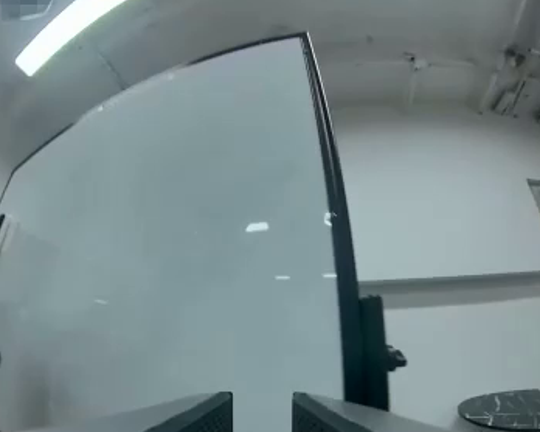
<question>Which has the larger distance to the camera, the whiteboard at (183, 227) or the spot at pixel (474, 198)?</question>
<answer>spot at pixel (474, 198)</answer>
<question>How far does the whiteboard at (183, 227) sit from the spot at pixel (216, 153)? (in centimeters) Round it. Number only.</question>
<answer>13</answer>
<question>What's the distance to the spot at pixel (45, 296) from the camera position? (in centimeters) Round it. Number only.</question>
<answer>33</answer>
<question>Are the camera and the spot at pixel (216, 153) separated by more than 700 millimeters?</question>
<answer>no</answer>
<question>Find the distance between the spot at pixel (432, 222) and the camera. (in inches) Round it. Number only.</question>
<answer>58</answer>
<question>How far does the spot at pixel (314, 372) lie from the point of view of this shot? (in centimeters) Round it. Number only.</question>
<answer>16</answer>
